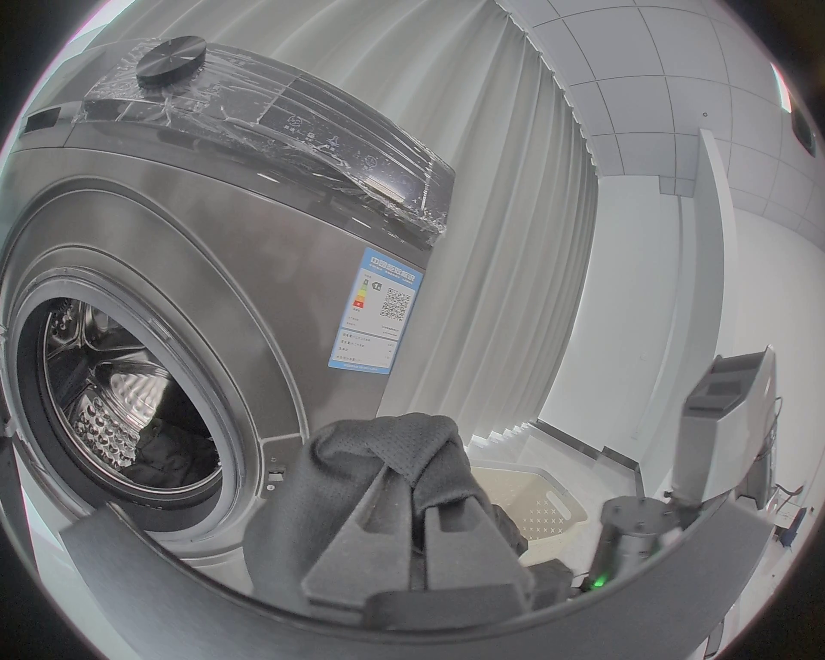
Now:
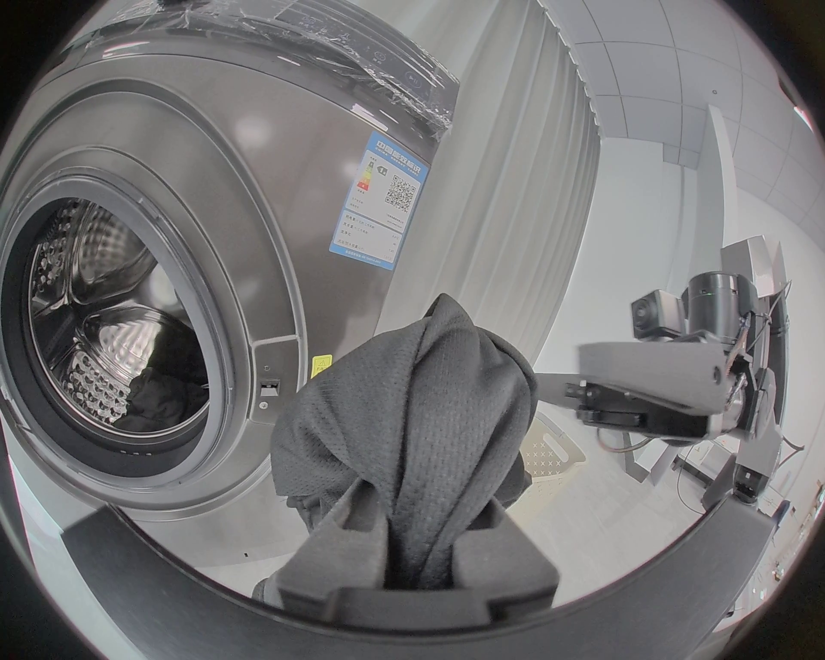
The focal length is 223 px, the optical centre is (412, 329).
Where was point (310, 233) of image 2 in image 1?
[309, 352]
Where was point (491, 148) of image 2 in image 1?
[491, 206]
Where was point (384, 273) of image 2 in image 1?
[380, 377]
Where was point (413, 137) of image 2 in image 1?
[407, 247]
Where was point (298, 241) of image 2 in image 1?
[299, 360]
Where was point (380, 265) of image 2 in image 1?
[376, 372]
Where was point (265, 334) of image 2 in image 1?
[272, 433]
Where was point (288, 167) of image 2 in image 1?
[286, 293]
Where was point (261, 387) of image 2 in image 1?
[268, 473]
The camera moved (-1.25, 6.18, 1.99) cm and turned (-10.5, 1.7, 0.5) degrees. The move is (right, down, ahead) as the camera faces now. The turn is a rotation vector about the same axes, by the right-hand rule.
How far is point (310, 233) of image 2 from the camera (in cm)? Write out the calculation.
In image 1: (309, 352)
Lens distortion: too large to triangulate
Depth by eye ≈ 15.5 cm
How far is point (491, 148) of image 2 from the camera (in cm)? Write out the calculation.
In image 1: (491, 206)
Lens distortion: too large to triangulate
Depth by eye ≈ 71.6 cm
